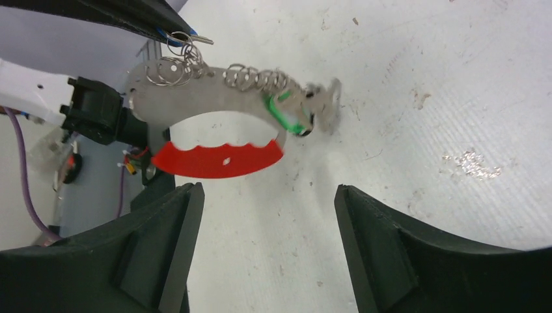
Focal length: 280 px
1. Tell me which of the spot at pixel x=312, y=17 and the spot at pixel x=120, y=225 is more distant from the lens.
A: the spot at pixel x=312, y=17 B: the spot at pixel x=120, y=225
A
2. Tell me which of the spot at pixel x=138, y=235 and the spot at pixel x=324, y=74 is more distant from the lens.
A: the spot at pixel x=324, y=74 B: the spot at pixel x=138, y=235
A
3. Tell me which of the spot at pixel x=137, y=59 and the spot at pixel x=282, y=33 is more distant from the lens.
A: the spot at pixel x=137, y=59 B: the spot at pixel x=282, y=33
A
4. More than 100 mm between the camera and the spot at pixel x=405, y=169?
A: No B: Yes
B
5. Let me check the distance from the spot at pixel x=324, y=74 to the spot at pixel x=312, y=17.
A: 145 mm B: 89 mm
B
